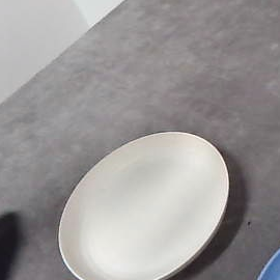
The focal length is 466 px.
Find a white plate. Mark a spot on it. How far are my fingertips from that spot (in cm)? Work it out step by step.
Where the fingertips would meet: pixel (190, 224), depth ≈ 12.3 cm
White plate: pixel (146, 206), depth ≈ 53.0 cm
Forward = object depth − fingertip depth = 53.0 − 12.3 = 40.7 cm
Right of the fingertips ≈ -4.6 cm
Down from the fingertips ≈ 7.8 cm
Total distance = √(forward² + right² + down²) = √(40.7² + (-4.6)² + 7.8²) = 41.7 cm
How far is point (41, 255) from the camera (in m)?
0.540
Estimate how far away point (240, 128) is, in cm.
57.1
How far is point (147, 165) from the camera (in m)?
0.578
